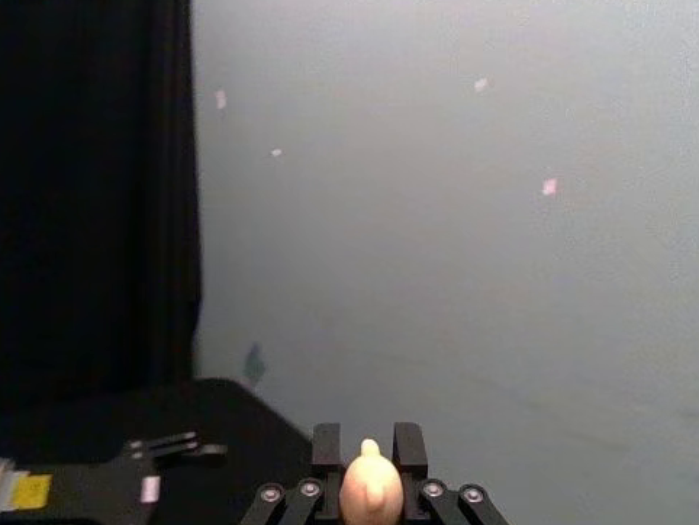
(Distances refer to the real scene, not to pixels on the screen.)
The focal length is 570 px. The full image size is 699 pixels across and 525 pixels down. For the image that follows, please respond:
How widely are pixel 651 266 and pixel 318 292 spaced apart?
0.419m

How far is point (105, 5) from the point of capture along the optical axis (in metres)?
0.915

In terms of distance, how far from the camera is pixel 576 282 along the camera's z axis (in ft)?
1.453

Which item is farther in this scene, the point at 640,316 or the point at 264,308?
the point at 264,308

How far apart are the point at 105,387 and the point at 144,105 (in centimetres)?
50.7

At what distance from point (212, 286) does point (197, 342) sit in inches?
5.43

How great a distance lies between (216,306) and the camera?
0.993 m

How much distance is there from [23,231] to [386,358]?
63.6 cm

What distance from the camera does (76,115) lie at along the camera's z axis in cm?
91.6

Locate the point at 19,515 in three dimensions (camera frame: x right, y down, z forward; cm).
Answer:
(-21.3, 16.4, 36.3)

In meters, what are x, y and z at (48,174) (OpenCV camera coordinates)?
(-0.483, -0.141, 0.903)

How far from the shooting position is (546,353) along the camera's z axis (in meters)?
0.469

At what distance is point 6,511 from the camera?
36.3 centimetres

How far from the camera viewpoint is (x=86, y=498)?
384mm

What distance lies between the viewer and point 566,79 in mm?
438

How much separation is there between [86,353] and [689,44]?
37.97 inches

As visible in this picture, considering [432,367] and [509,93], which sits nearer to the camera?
[509,93]

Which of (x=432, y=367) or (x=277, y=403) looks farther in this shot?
(x=277, y=403)

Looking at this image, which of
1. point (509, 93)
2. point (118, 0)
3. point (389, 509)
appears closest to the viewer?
point (389, 509)

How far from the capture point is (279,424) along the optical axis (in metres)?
0.800

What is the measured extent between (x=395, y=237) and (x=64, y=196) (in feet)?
2.000

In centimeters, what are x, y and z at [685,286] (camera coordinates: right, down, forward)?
(22.2, 1.6, 37.9)

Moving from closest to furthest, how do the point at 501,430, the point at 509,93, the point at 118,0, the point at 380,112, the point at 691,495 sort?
1. the point at 691,495
2. the point at 509,93
3. the point at 501,430
4. the point at 380,112
5. the point at 118,0
